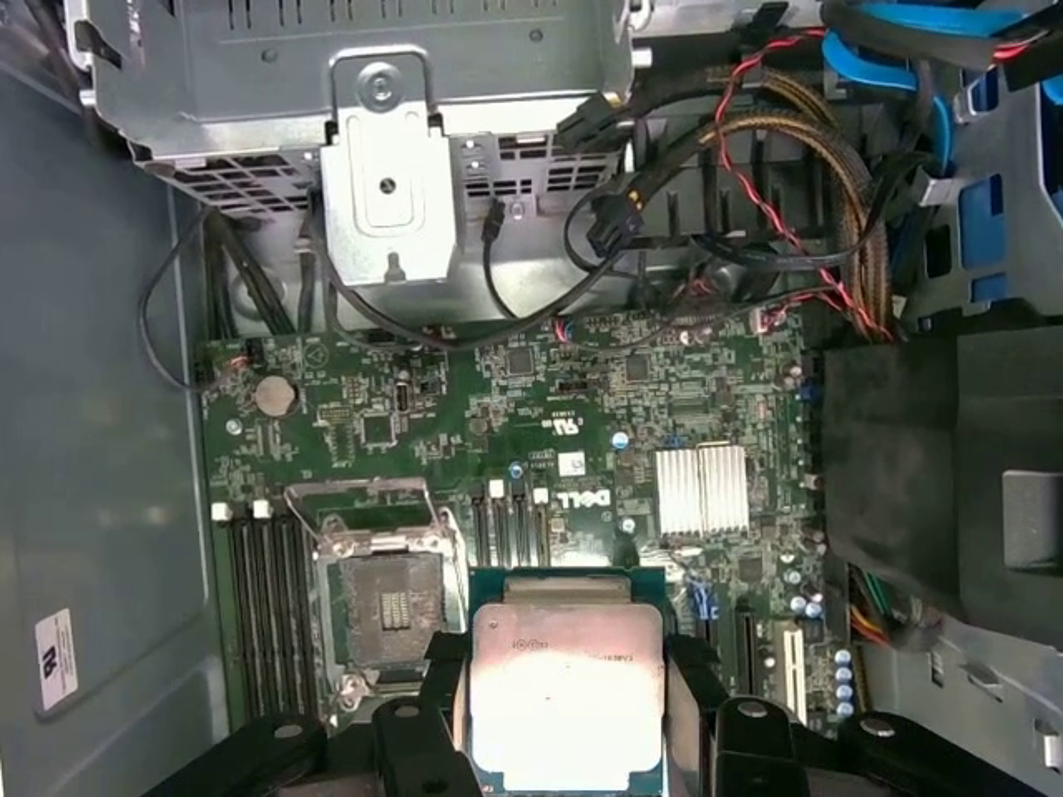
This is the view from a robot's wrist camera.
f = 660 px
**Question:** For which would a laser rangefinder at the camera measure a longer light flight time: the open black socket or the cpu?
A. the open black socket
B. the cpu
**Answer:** A

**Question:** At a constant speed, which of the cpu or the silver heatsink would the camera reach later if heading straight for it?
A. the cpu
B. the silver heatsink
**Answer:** B

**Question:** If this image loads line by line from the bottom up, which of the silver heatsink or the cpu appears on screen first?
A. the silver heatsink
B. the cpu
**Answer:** B

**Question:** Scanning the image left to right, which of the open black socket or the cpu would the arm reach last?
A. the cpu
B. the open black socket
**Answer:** A

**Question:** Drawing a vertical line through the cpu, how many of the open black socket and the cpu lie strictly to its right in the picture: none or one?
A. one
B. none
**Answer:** B

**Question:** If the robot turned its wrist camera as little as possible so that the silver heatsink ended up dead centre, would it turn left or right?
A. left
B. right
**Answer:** B

